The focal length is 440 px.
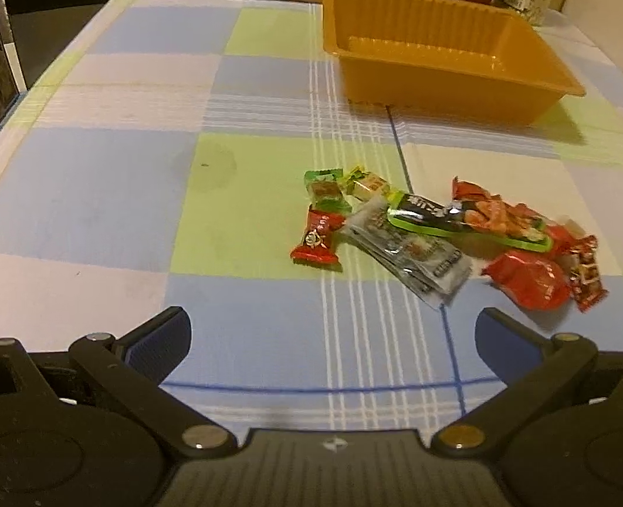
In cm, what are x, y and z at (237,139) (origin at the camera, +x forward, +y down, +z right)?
(36.5, -9.7, -6.4)

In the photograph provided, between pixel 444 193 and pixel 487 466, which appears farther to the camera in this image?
pixel 444 193

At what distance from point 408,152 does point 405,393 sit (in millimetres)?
221

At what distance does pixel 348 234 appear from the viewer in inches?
11.72

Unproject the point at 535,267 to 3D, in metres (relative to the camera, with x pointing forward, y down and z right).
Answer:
(0.264, 0.012, 0.147)

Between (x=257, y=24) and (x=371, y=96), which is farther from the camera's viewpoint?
(x=257, y=24)

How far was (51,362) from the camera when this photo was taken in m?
0.086

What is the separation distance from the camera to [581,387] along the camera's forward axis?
0.260 feet

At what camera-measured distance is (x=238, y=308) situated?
266 mm

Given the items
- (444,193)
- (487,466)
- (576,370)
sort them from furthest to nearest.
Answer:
(444,193) → (576,370) → (487,466)

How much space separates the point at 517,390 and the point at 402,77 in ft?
1.178

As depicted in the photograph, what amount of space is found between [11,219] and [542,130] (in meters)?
0.521

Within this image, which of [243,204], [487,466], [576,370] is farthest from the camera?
[243,204]

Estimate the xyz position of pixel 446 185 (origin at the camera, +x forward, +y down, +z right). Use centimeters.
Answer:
(35.4, -5.6, 11.3)

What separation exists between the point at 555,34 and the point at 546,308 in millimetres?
627

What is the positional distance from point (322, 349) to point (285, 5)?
512 mm

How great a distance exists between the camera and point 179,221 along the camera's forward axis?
11.95 inches

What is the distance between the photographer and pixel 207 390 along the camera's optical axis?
0.761 feet

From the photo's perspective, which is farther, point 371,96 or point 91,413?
point 371,96

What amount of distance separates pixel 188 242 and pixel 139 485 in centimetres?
25.2

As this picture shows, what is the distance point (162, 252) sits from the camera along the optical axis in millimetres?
285

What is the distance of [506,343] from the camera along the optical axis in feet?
0.372

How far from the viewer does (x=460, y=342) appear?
26.3 centimetres
